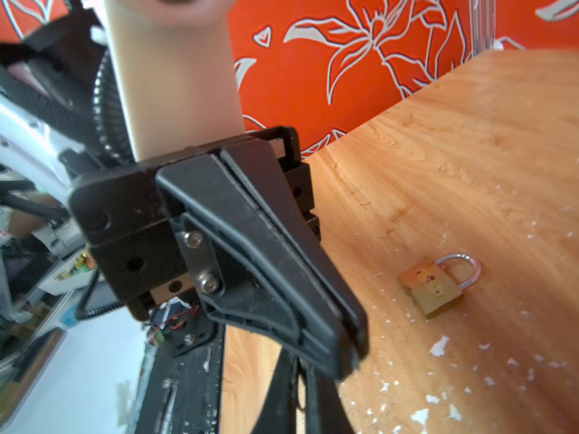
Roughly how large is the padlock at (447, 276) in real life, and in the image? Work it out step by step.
Real size ≈ 7.8 cm
Opposite edges: (414, 298), (476, 259)
Size in pixels = √((476 - 414)² + (298 - 259)²) = 73 px
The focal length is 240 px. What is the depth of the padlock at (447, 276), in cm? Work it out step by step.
Distance = focal length × real size / size in pixels = 240 × 7.8 / 73 = 25.6 cm
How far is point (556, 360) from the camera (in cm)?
17.7
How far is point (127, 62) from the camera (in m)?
0.080
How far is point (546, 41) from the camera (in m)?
0.488
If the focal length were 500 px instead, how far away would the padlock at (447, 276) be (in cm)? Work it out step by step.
Distance = focal length × real size / size in pixels = 500 × 7.8 / 73 = 53.4 cm
